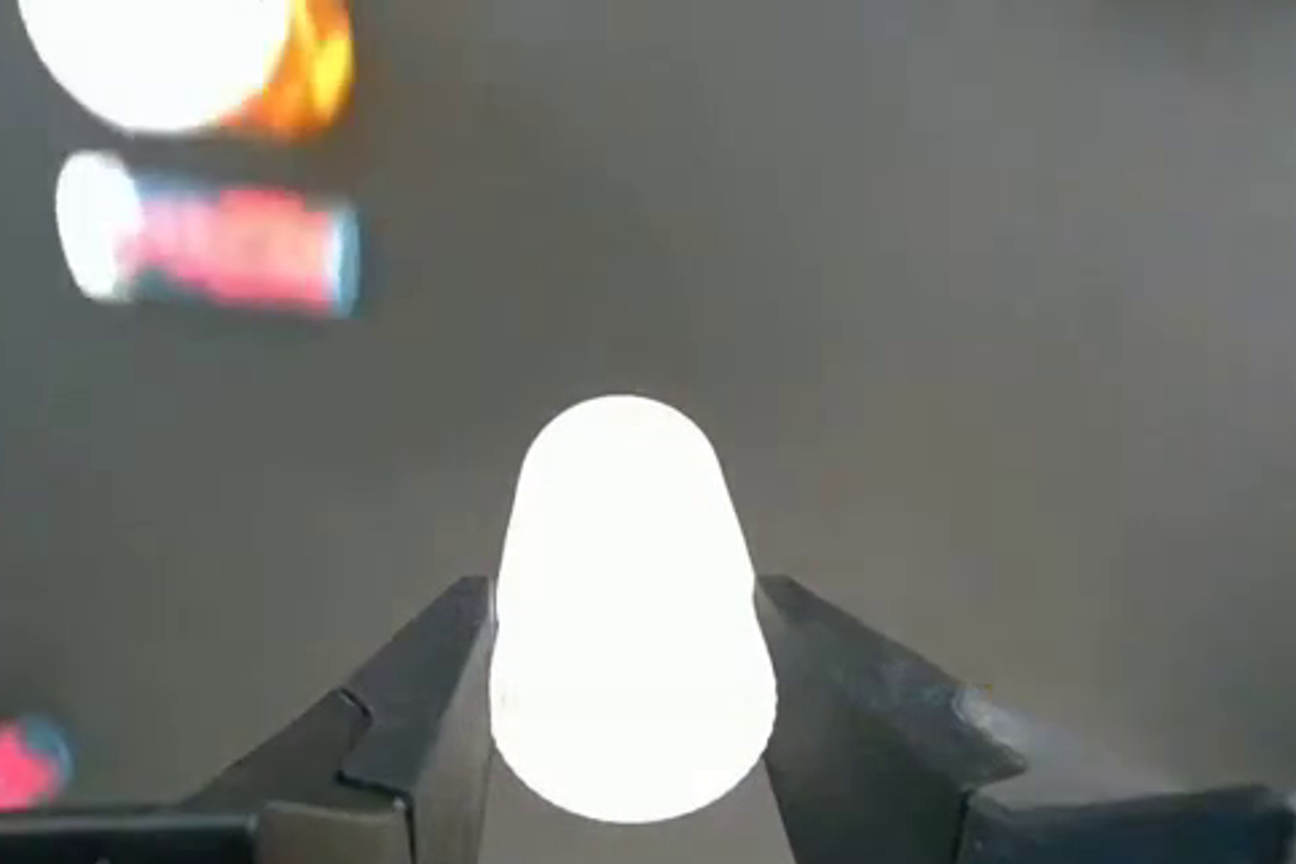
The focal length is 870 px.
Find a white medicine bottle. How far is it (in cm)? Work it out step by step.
Position in the image: (629, 578)
Opposite edges: (497, 609), (752, 609)
Apparent size = 752 - 497 = 255 px
Physical size ≈ 2.9 cm
Distance = focal length × physical size / apparent size = 870 × 2.9 / 255 = 9.9 cm
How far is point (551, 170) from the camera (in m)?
0.216
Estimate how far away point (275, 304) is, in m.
0.226
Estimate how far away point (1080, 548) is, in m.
0.233
